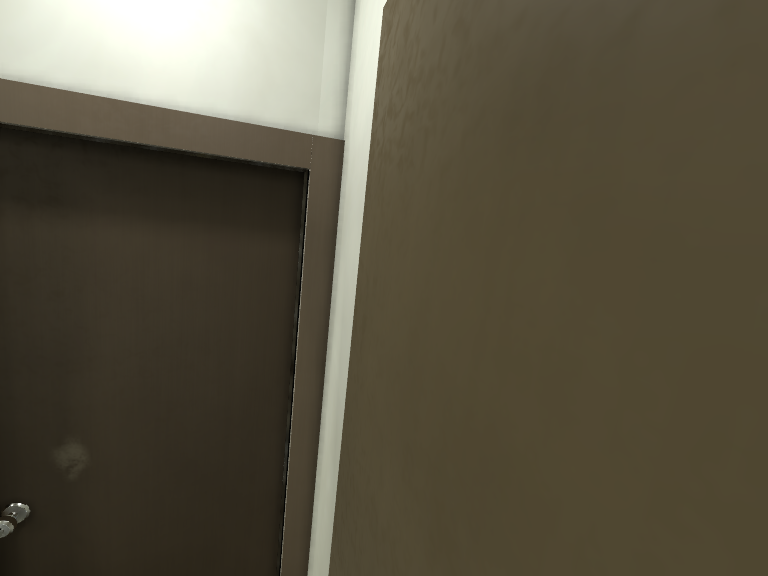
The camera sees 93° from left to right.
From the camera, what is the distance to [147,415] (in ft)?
3.59

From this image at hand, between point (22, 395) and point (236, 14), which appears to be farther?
point (22, 395)

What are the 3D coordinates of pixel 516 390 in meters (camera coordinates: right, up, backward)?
(0.090, -0.070, -0.246)

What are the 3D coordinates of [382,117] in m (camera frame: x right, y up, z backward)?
(-0.003, 0.286, -0.608)

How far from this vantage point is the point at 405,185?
0.48 metres

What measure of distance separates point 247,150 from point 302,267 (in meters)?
0.34

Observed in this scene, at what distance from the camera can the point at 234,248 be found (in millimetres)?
1079

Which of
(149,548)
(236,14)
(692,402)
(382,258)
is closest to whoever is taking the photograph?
(692,402)

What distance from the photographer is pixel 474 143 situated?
0.32 m

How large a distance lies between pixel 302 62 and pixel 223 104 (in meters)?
0.24

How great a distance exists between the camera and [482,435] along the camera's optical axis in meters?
0.28

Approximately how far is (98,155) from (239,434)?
2.961ft

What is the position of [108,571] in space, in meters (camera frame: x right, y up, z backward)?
(-0.873, -0.898, -1.147)

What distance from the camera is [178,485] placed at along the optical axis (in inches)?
45.67

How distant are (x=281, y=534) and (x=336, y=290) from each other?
871 mm

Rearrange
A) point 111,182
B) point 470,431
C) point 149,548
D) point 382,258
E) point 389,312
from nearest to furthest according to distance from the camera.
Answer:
point 470,431 < point 389,312 < point 382,258 < point 111,182 < point 149,548

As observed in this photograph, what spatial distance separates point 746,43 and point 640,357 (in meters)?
0.13

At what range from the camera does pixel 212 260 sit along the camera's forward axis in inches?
42.04

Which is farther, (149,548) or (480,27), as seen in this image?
(149,548)

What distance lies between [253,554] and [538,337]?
1499 millimetres

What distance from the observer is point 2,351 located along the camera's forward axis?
963 millimetres

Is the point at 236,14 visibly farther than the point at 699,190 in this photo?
Yes

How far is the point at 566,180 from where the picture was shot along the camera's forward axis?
214 millimetres
